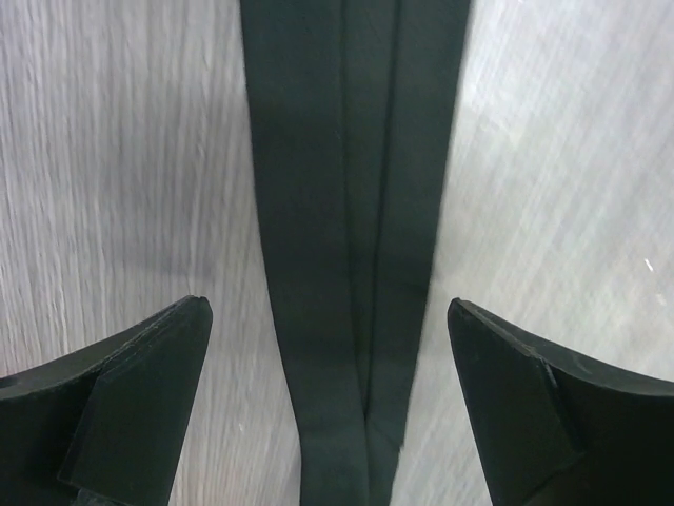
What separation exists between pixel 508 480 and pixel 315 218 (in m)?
0.099

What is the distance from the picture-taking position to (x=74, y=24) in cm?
12.5

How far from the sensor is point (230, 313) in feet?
0.559

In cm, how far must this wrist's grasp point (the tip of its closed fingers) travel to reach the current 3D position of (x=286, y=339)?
3.7

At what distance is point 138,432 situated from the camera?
0.310 ft

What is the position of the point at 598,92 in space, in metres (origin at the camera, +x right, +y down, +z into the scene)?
(0.085, -0.053, 0.133)

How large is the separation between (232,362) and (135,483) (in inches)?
3.49

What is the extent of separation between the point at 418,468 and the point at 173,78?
8.17 inches

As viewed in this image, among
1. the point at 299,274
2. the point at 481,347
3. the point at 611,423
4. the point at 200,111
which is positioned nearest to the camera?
the point at 611,423

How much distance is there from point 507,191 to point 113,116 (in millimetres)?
138

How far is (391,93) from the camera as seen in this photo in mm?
132

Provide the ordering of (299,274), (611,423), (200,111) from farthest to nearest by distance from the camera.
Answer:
(299,274), (200,111), (611,423)

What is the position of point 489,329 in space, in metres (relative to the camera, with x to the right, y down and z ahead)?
(0.040, 0.020, 0.110)

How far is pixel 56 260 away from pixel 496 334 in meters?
0.161

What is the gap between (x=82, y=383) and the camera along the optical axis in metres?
0.074

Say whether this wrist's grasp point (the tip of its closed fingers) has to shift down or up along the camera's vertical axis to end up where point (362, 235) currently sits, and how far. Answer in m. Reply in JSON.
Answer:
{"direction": "up", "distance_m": 0.026}

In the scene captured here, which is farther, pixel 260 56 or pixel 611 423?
pixel 260 56

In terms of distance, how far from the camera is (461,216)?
0.152 m

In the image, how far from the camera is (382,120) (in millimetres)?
136

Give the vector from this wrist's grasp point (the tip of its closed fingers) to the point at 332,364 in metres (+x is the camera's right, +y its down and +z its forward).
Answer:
(0.001, 0.029, 0.031)

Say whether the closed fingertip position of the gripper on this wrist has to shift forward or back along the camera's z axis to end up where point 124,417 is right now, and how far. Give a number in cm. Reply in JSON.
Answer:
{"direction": "back", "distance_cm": 6.1}

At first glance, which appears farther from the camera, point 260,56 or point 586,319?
point 586,319

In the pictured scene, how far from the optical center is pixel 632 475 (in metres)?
0.061

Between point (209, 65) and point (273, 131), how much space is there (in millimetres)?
28

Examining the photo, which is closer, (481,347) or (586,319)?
(481,347)

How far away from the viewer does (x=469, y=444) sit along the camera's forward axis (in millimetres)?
204

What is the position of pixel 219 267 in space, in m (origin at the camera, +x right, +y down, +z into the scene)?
(-0.046, 0.005, 0.161)
